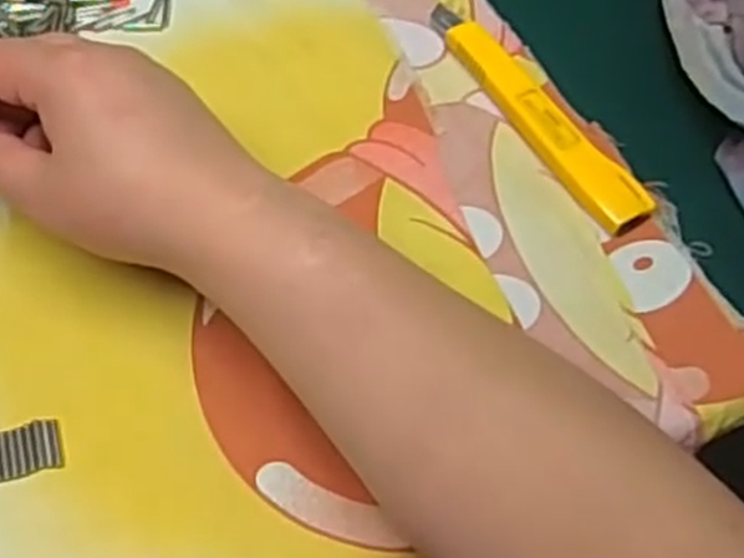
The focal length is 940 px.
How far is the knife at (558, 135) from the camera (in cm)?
38.1
